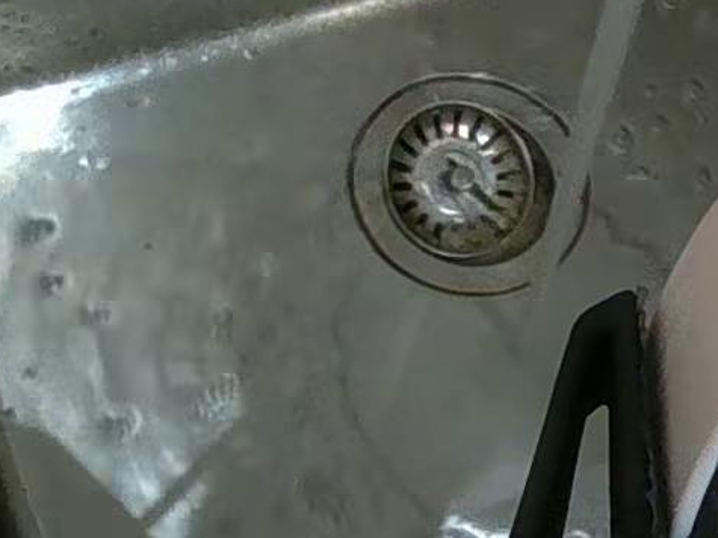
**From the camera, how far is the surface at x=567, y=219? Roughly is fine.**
488 millimetres

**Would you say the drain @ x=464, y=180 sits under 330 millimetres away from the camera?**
no

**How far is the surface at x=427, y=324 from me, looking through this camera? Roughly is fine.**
471 millimetres

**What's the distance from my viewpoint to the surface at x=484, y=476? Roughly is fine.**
440 millimetres

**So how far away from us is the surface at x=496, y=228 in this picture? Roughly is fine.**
489 millimetres

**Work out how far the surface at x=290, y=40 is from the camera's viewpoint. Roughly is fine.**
527 millimetres

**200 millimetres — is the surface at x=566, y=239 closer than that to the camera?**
no

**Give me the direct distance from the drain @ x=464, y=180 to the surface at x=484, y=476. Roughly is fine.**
151 millimetres

